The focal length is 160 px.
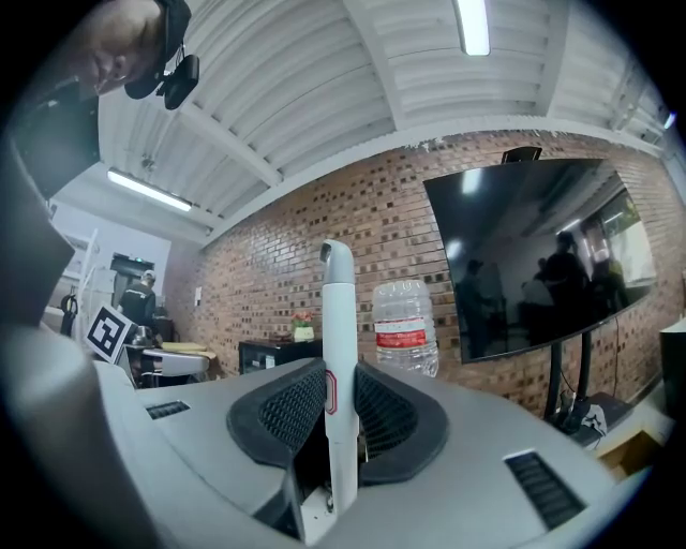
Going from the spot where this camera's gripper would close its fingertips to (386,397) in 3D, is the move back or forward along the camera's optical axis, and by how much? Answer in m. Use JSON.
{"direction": "back", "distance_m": 0.033}

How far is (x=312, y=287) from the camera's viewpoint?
4.015 feet

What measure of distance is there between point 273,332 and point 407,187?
1.596 meters

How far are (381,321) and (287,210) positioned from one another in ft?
4.779

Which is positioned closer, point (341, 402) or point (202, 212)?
point (341, 402)

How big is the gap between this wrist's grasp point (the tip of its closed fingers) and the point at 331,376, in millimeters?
18

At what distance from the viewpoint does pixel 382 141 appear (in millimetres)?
1260

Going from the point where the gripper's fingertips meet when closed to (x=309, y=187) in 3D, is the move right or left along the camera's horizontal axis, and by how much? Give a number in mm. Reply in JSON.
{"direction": "left", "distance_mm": 319}

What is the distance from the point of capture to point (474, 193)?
49.9 centimetres

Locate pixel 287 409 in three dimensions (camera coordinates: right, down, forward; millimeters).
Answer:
(-28, 71, 68)

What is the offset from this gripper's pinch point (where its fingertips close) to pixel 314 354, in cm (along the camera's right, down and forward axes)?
(-15.7, 44.4, 82.0)

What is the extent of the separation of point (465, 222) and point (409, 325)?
0.439m

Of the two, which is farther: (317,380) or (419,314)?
(419,314)

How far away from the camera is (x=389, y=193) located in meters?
1.110

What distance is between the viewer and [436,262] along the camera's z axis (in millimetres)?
879

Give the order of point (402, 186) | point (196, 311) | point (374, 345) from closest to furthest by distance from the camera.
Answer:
point (374, 345) → point (402, 186) → point (196, 311)

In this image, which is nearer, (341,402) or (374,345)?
(341,402)

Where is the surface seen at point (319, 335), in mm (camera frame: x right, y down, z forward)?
(-153, 441, 1111)

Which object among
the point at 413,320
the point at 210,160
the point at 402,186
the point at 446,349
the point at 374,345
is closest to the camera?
the point at 413,320

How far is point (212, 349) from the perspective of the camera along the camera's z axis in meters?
1.765

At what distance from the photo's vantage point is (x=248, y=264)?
1.688 m

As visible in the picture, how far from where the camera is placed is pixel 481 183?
1.598 ft

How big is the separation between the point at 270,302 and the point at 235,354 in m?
0.836

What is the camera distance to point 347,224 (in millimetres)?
1208

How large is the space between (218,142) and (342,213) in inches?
59.91

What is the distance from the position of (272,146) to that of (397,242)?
1777 millimetres

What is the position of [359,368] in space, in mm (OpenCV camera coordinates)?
(12, 62, 96)
